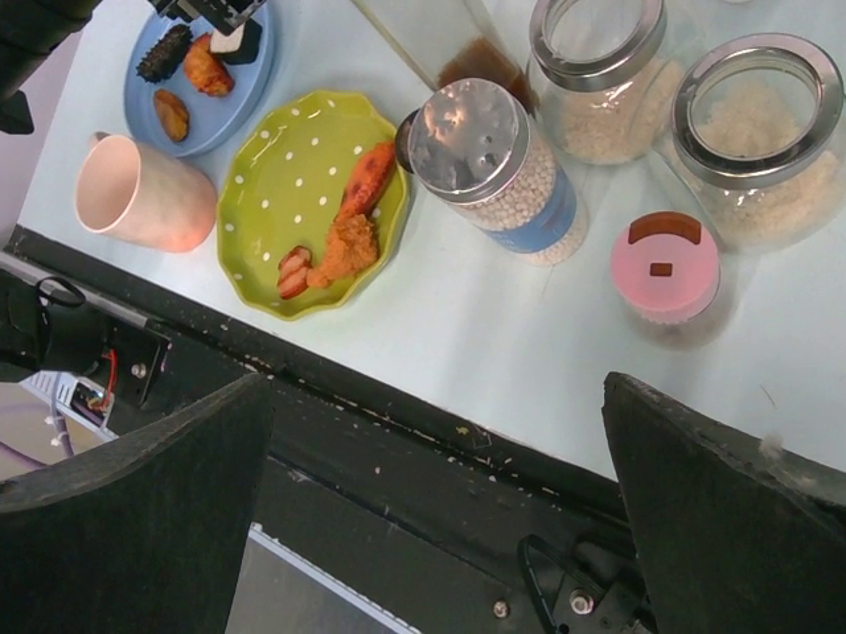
Prompt: Which wording, farther from or closer to, turns 'the silver-lidded jar at (479, 152) is ___ the lens than the cup at (144, 194)' into a correct statement?
Response: Closer to.

Prompt: If the gripper traveled in a straight line from the camera to each object, which trip would be shorter, the cup at (144, 194) or the pink-lidded jar at (666, 267)?
Response: The pink-lidded jar.

Prompt: If the gripper ignored the item closer to the image's bottom edge, which of the silver-lidded jar at (479, 152) or the pink-lidded jar at (666, 267) would it pick?
Response: The silver-lidded jar.

Prompt: In image coordinates where y increases downward, which object has the smaller y value: the pink-lidded jar at (666, 267) or the silver-lidded jar at (479, 152)?
Response: The silver-lidded jar.

Prompt: Which direction, left or right in the image, do you nudge the silver-lidded jar at (479, 152) to move it nearer the cup at (144, 194)?
Response: Left.

Prompt: After spinning the image a half circle, would the cup at (144, 194) lie right or left of centre?
Response: Right.

